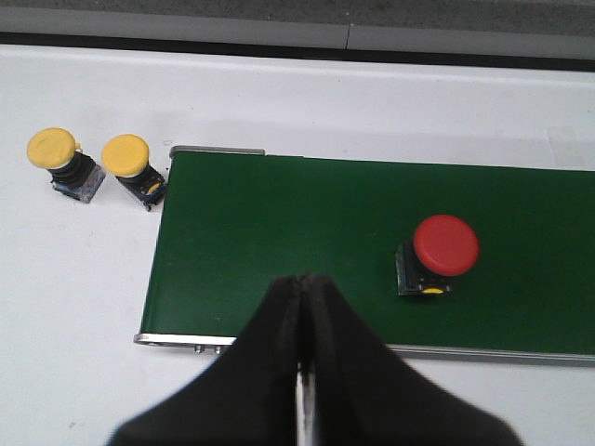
depth of the yellow button @ (125, 157)
Approximately 36.8cm.
Please work out how wide the yellow button @ (125, 157) is.
Approximately 3.6cm.
